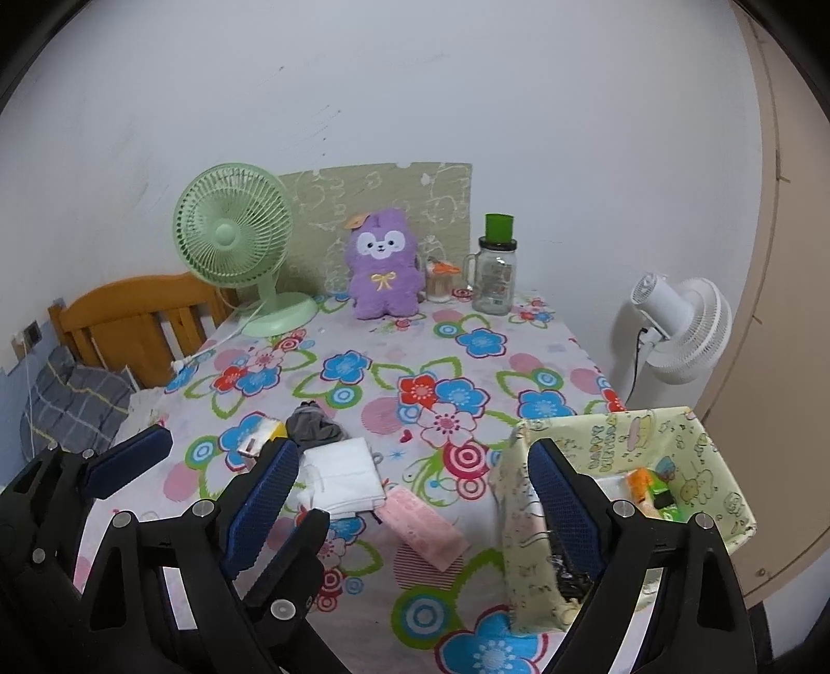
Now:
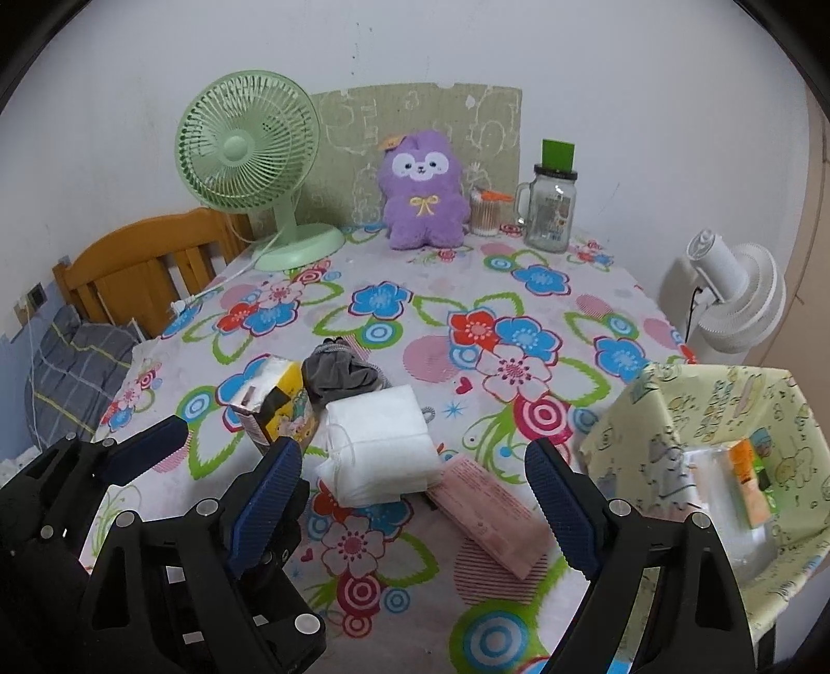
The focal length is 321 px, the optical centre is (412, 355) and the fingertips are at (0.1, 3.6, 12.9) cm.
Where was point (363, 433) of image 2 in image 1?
[330, 471]
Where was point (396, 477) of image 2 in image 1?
[353, 500]
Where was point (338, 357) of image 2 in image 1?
[311, 417]
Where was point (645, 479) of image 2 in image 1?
[515, 499]
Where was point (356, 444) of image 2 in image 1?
[325, 478]
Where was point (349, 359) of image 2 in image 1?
[320, 418]
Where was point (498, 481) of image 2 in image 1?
[426, 504]
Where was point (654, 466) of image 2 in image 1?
[518, 489]
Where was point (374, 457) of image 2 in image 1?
[338, 487]
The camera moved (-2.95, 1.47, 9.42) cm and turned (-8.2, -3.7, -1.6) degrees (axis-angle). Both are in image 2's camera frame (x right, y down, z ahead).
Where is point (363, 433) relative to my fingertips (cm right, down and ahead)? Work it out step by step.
Match in image 1: (330, 471)
Lens distortion: too large to triangulate
Estimated depth: about 20.5 cm
Right of the camera: about -3.2 cm
Down from the camera: about 5.2 cm
Offset = (right, down, depth) - fingertips = (-3.2, 5.2, 20.5) - (0.1, 3.6, 12.9) = (-3.3, 1.6, 7.6) cm
Is that point where the fingertips would close? no
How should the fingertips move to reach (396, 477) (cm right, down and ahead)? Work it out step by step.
Match in image 1: (353, 500)
Lens distortion: too large to triangulate
Estimated depth: about 18.2 cm
Right of the camera: about -1.0 cm
Down from the camera: about 7.3 cm
Offset = (right, down, depth) - fingertips = (-1.0, 7.3, 18.2) - (0.1, 3.6, 12.9) = (-1.1, 3.7, 5.3) cm
Is that point where the fingertips would close? no
